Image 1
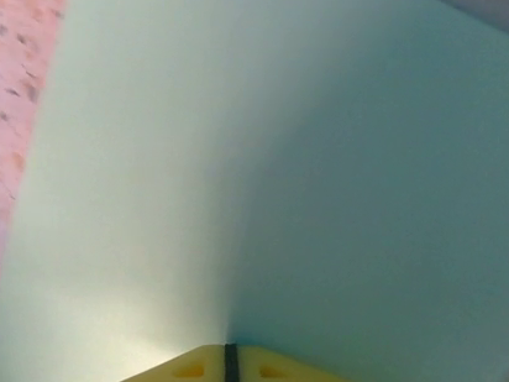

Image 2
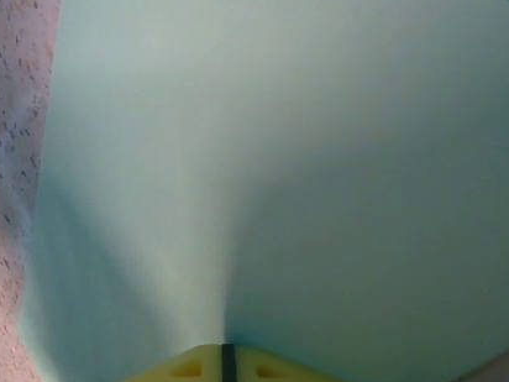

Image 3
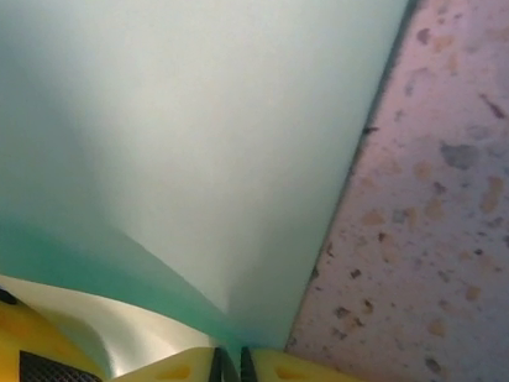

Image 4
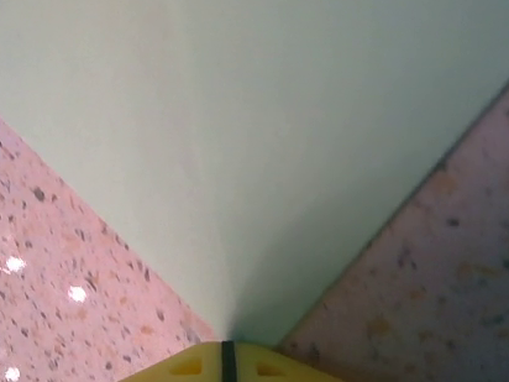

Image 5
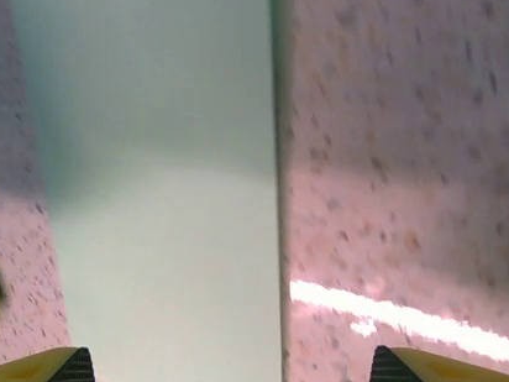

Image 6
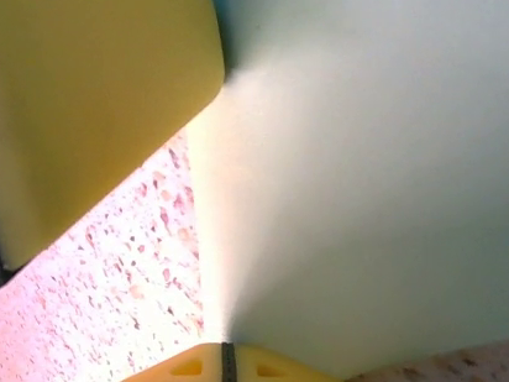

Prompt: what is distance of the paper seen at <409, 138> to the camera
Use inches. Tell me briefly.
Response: Close to 2.2 inches.

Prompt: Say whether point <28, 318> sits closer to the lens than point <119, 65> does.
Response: No

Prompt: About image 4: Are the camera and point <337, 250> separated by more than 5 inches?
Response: No

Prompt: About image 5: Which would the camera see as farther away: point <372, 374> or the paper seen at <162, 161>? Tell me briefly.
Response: The paper seen at <162, 161>, I'd say.

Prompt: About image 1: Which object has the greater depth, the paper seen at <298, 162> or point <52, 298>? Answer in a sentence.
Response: That would be point <52, 298>.

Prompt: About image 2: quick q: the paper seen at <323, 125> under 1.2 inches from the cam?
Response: No

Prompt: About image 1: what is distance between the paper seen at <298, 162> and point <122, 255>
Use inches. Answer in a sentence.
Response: That's roughly 1.7 inches.

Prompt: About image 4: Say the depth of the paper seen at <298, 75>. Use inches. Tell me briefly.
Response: 2.8 inches, roughly.

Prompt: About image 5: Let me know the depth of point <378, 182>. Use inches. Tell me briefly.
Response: Looks like 4.5 inches.

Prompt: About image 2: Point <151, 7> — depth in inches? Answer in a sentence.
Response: I'd estimate 3.1 inches.

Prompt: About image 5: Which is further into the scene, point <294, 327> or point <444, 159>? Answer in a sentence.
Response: That would be point <294, 327>.

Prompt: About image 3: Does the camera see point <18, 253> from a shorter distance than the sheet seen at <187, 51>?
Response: No

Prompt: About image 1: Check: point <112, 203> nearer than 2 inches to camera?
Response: No

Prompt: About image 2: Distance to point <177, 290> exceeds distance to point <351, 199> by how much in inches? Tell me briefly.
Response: 1.4 inches more distance.

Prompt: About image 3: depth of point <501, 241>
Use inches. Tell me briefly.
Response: 2.6 inches or so.

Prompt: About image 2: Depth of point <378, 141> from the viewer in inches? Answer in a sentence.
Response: The depth is 2.3 inches.

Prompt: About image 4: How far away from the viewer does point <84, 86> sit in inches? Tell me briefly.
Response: Roughly 3.6 inches from the viewpoint.

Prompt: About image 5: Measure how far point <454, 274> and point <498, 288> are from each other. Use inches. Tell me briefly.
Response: Around 0.4 inches.

